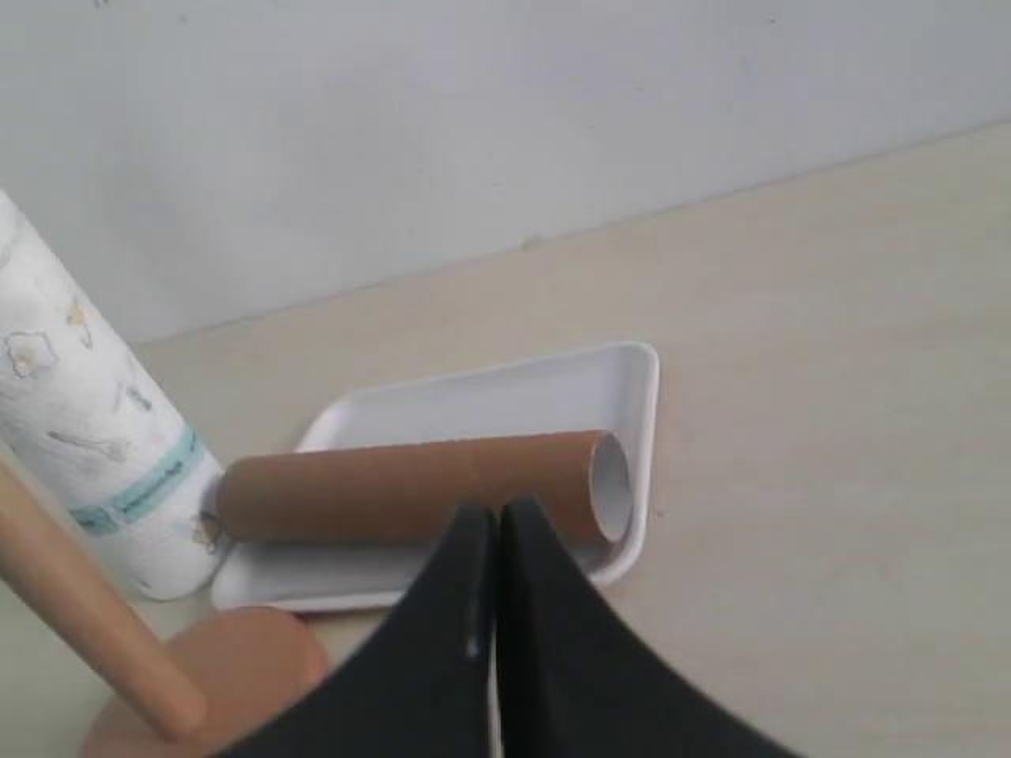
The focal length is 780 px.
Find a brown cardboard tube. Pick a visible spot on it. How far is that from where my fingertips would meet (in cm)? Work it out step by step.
Where the fingertips would meet: pixel (499, 552), depth ≈ 12.0 cm
Brown cardboard tube: pixel (395, 493), depth ≈ 40.8 cm
Ahead = object depth - fingertip depth = 40.8 - 12.0 = 28.8 cm
Right of the fingertips ≈ -5.6 cm
Down from the fingertips ≈ 4.5 cm
Total distance = √(ahead² + right² + down²) = √(28.8² + (-5.6)² + 4.5²) = 29.7 cm
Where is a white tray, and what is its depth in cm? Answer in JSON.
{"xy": [597, 387], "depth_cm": 49.9}
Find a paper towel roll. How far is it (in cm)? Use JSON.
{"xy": [89, 422], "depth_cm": 44.0}
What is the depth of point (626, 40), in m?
0.609
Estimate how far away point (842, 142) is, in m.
0.618
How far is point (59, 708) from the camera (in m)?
0.448
